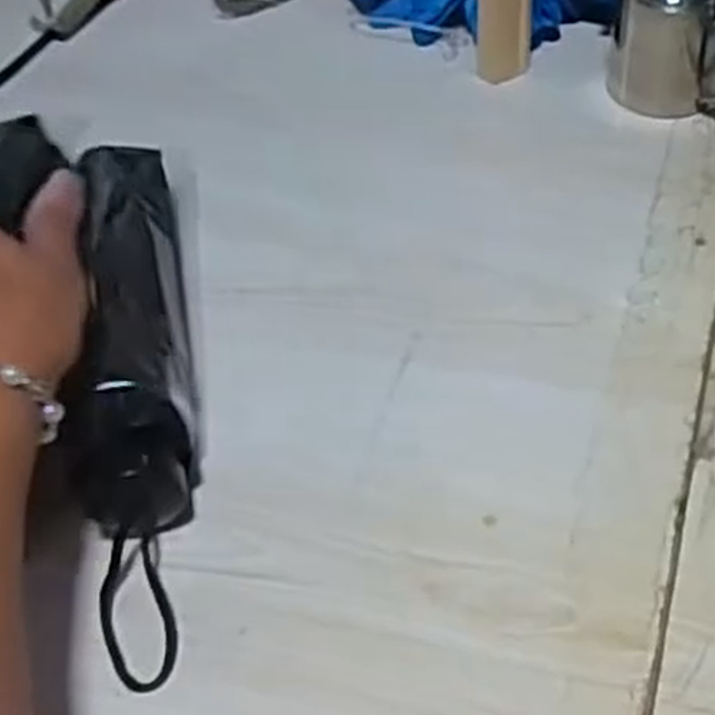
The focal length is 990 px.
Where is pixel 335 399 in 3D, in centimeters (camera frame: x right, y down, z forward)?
(-0.8, 2.1, 50.4)

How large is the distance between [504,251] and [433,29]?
0.245 meters

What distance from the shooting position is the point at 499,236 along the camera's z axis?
1.916 ft

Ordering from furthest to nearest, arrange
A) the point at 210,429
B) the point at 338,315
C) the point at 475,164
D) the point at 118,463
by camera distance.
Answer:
the point at 475,164 > the point at 338,315 > the point at 210,429 > the point at 118,463

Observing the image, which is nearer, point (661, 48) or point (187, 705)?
point (187, 705)

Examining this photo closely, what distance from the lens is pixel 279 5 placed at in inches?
30.93

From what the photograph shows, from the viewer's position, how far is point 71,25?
2.499 feet

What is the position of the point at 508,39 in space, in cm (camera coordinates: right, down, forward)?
(10.8, -22.1, 69.2)

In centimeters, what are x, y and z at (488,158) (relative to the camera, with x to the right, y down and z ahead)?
(8.7, -12.9, 64.4)

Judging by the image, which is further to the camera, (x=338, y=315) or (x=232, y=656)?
(x=338, y=315)

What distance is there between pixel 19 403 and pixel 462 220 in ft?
0.960

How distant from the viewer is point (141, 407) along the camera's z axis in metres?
0.449

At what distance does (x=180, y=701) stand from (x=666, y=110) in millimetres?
497

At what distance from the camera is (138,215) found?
1.824 ft

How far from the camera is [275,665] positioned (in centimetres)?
40.7

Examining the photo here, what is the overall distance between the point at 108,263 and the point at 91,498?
0.130m

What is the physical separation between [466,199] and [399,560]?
26.2 cm

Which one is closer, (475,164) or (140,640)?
(140,640)

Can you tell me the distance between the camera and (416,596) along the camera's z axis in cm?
42.1

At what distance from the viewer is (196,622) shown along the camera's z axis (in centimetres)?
42.3

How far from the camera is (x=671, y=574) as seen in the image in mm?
418

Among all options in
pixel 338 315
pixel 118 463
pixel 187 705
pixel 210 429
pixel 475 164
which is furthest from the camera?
pixel 475 164

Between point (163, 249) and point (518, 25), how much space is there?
0.312m
